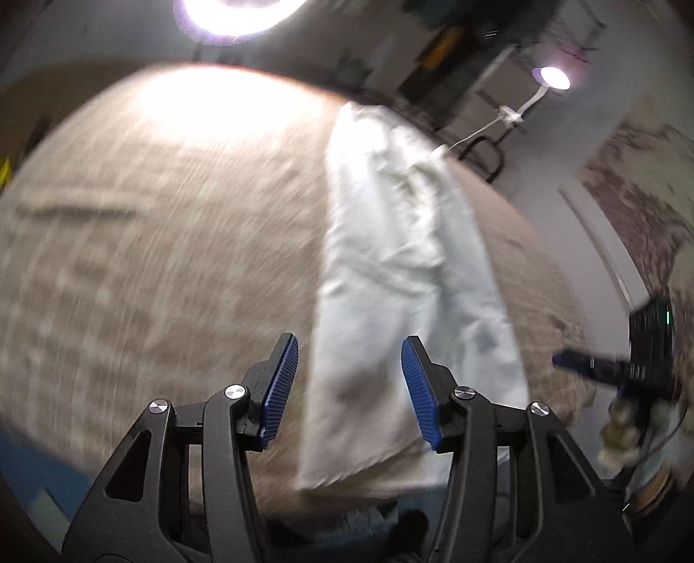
Checking: how far is the spot at (485, 203) from my camera right now?
(a) 53.0cm
(b) 11.0cm
(c) 24.2cm
(d) 116.0cm
a
How far away does the spot at (168, 114) sit from the point where this was shot?
(a) 24.0cm
(b) 44.2cm
a
Which has more distance from the camera: the spot at (278, 453) or the spot at (358, 315)?
(a) the spot at (358, 315)
(b) the spot at (278, 453)
a
Which is farther out, the spot at (349, 431) or the spot at (312, 358)?
(a) the spot at (312, 358)
(b) the spot at (349, 431)
a
